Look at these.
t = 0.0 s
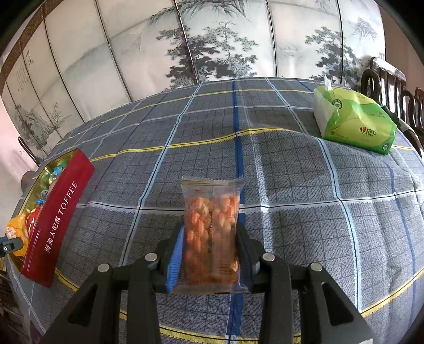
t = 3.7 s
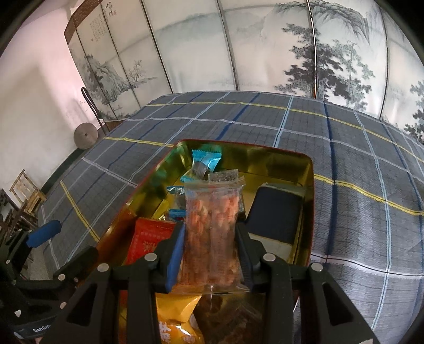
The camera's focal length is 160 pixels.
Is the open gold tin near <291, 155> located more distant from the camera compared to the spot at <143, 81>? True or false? False.
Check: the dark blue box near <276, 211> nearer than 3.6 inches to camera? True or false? False.
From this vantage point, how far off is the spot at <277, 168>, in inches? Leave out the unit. 7.3
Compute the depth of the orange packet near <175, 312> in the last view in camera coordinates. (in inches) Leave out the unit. 3.4
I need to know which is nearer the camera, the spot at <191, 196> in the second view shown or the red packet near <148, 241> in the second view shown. spot at <191, 196> in the second view shown
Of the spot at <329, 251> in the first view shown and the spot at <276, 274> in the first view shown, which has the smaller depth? spot at <276, 274> in the first view shown
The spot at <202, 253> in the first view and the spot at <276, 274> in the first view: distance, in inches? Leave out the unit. 2.1
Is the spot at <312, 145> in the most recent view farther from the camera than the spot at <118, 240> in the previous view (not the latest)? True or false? True.
